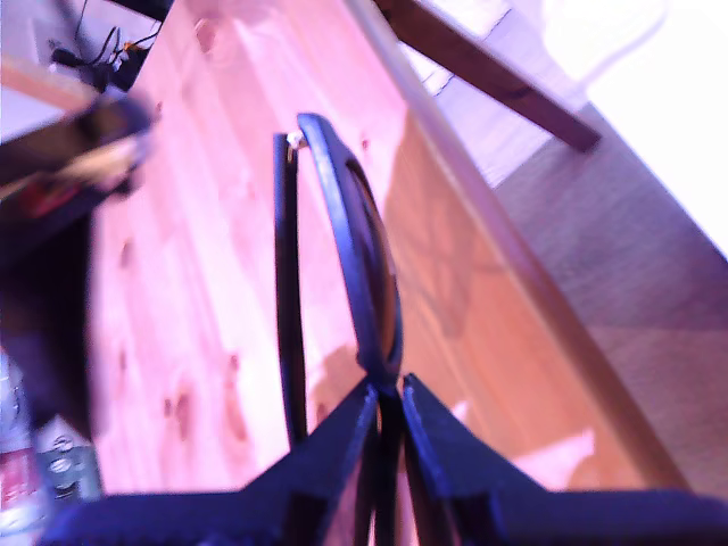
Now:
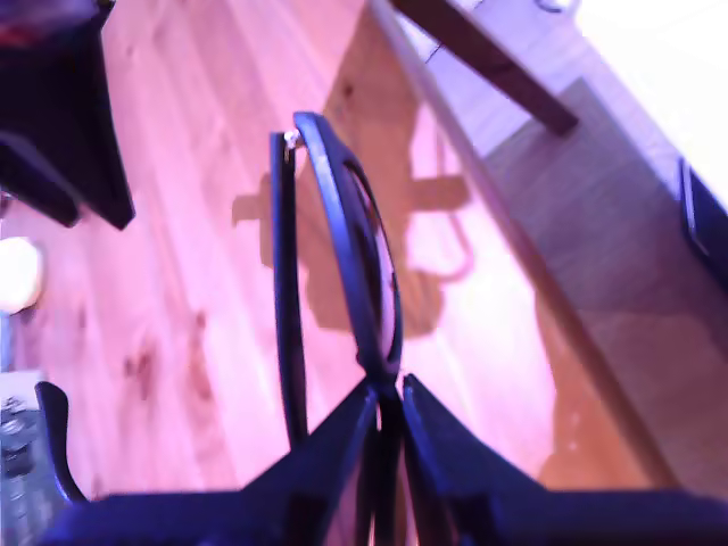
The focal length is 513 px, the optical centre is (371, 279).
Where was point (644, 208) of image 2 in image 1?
[672, 222]
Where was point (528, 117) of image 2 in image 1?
[549, 136]
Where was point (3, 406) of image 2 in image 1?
[53, 445]
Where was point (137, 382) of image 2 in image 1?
[176, 423]
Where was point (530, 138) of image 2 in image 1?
[553, 155]
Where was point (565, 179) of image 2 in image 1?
[590, 195]
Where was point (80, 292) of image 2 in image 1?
[120, 335]
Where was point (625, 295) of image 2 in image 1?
[657, 310]
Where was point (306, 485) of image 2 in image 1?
on the gripper
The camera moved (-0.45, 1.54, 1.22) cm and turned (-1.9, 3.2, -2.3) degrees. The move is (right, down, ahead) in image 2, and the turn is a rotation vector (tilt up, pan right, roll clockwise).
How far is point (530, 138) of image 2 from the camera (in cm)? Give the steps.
In image 1: (553, 155)
Lens distortion: small
Without the rotation = (553, 155) rotated by (1.9, -3.2, 2.3) degrees = (528, 146)
Disparity in y = 146 - 138 = 8 px, too small to triangulate
Estimated depth ≈ 102.8 cm
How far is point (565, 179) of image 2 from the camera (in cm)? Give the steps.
In image 1: (590, 195)
Lens distortion: small
Without the rotation = (590, 195) rotated by (1.9, -3.2, 2.3) degrees = (561, 188)
Disparity in y = 188 - 179 = 9 px, too small to triangulate
Estimated depth ≈ 97.6 cm
